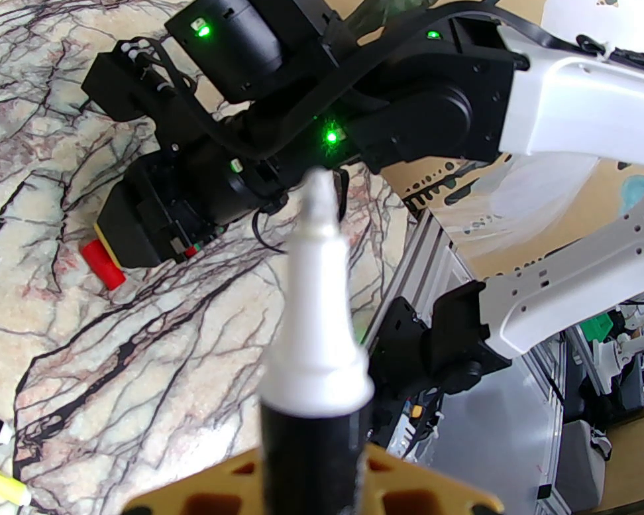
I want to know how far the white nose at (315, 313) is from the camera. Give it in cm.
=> 5.3 centimetres, roughly.
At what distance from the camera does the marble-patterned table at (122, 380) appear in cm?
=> Maybe 28.0 centimetres.
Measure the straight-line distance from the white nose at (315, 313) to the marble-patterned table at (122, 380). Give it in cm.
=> That's roughly 27.9 centimetres.
